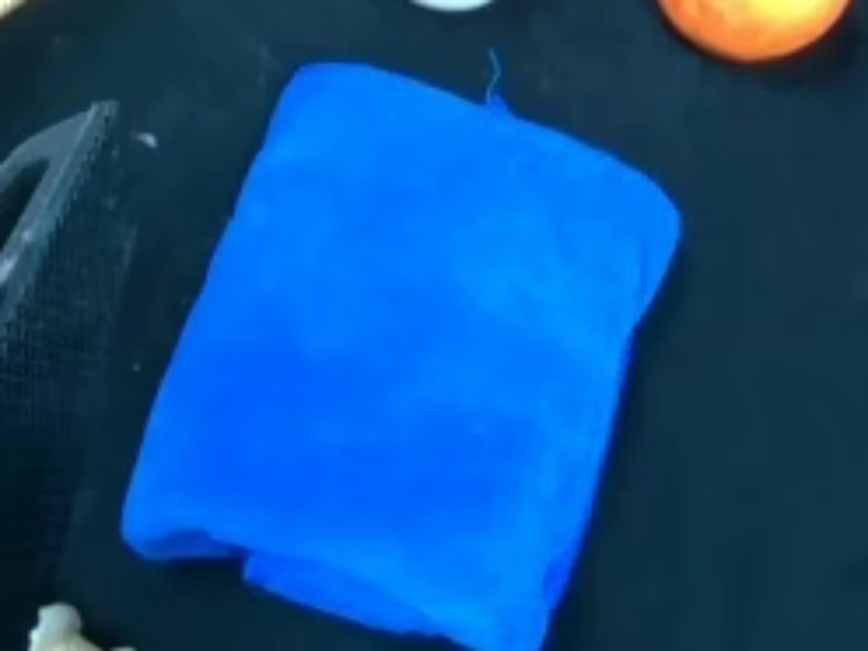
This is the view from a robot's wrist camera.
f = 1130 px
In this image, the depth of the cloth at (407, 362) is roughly 29.3 cm.
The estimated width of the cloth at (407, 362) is 11.8 cm.
